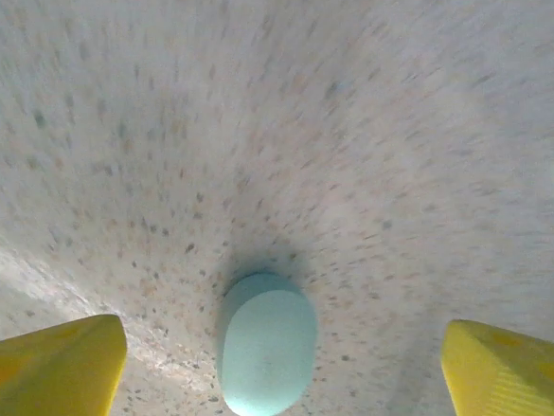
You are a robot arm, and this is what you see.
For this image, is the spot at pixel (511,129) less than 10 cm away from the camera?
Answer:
no
